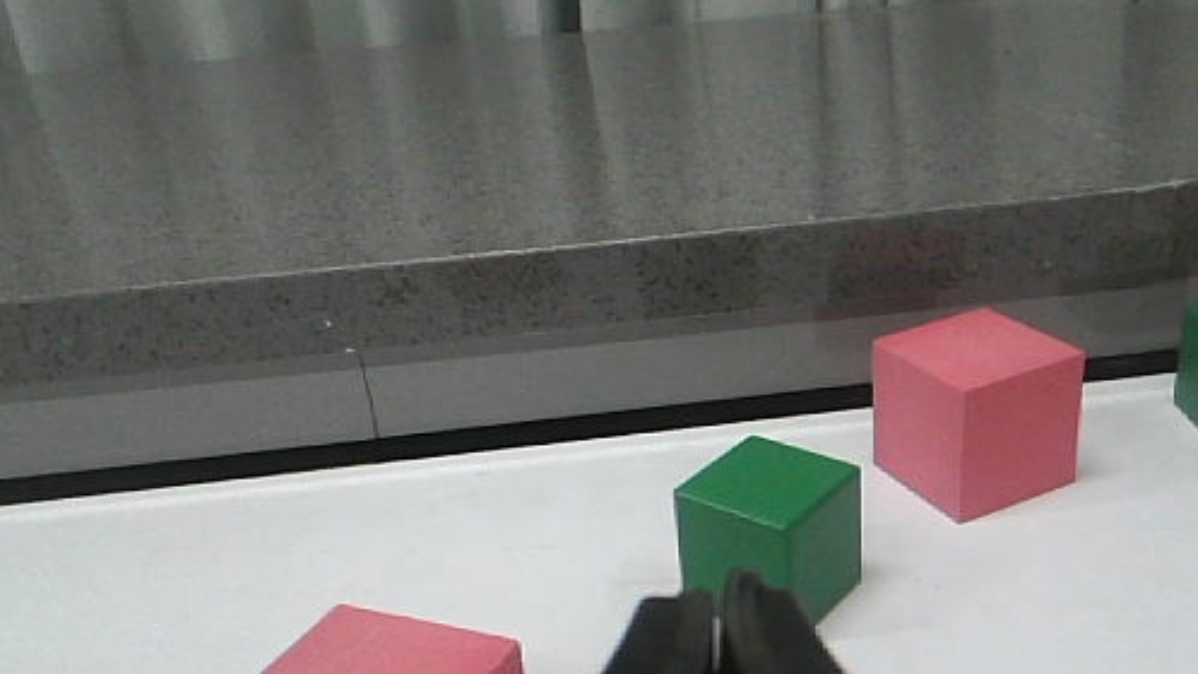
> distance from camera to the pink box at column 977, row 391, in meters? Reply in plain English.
Along the camera's viewing axis, the pink box at column 977, row 391 is 0.444 meters out.
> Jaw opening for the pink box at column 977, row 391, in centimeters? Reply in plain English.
The pink box at column 977, row 391 is roughly 8.1 centimeters across.
